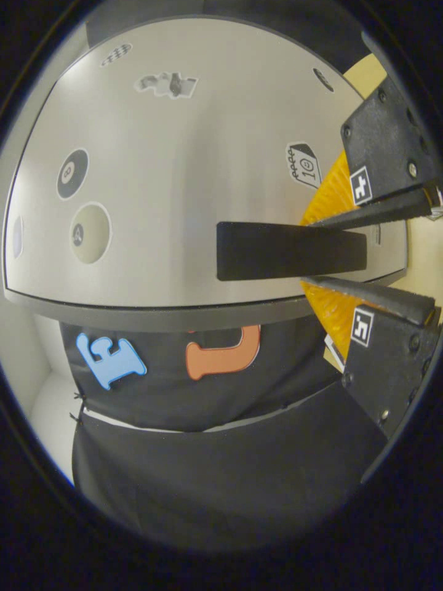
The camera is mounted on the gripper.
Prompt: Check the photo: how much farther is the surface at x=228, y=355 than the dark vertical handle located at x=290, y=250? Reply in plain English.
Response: Measured from the camera, the surface at x=228, y=355 sits behind the dark vertical handle located at x=290, y=250 by 598mm.

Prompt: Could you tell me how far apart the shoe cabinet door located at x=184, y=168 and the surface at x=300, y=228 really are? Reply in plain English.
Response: The distance from the shoe cabinet door located at x=184, y=168 to the surface at x=300, y=228 is 96mm.

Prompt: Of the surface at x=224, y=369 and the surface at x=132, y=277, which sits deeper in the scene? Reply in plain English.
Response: Seen from the camera, of the surface at x=224, y=369 and the surface at x=132, y=277 the further one is the surface at x=224, y=369.

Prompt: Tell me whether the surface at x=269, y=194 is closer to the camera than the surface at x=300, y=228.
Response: No

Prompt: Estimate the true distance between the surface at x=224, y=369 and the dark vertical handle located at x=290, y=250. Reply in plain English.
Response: A string stretched from the surface at x=224, y=369 to the dark vertical handle located at x=290, y=250 would measure 690mm.

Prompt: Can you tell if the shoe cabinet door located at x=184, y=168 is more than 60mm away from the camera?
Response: Yes

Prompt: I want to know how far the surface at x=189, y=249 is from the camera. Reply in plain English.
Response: Measured from the camera, the surface at x=189, y=249 is 131mm away.

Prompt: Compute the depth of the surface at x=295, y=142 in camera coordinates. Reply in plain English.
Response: The z-distance from the camera to the surface at x=295, y=142 is 122mm.

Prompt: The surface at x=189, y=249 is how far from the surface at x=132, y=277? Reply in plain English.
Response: The segment joining the surface at x=132, y=277 and the surface at x=189, y=249 has a length of 51mm.

